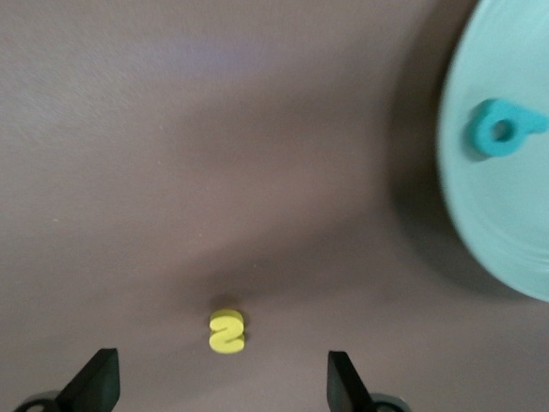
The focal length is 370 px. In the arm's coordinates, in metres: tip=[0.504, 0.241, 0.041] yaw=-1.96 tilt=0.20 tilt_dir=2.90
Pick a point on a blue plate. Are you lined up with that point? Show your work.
Blue plate: pixel (495, 195)
Spot straight below the gripper: (227, 312)
Offset right in the picture ≈ 0.139 m
Offset up in the picture ≈ 0.065 m
Picture right, in the arm's axes = (cos(yaw), sin(yaw)) = (cos(-1.96), sin(-1.96)) = (-0.379, -0.925)
Picture up, in the arm's axes = (-sin(yaw), cos(yaw)) = (0.925, -0.379)
Move = offset right · picture right + offset up · picture up = 0.139 · (-0.379, -0.925) + 0.065 · (0.925, -0.379) = (0.007, -0.153) m
Target = tip + move = (0.504, 0.241) + (0.007, -0.153) = (0.511, 0.088) m
Length of the move = √(0.007² + (-0.153)²) = 0.153 m
Lined up (within 0.02 m)? 0.153 ≥ 0.02, so no
